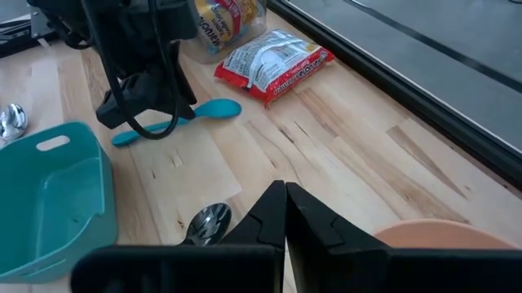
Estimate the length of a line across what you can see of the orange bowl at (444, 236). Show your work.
Physical size ≈ 7.1 cm
Edge pixels: (375, 232), (491, 234)
Size in pixels = √((491 − 375)² + (234 − 232)²) = 116 px
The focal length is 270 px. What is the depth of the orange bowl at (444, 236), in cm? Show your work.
Depth = focal length × physical size / size in pixels = 270 × 7.1 / 116 = 16.5 cm
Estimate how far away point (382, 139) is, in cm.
30.7
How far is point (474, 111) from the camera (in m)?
1.41
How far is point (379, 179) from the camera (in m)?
0.28
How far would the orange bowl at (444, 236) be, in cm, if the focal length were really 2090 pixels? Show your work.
Depth = focal length × physical size / size in pixels = 2090 × 7.1 / 116 = 127.9 cm
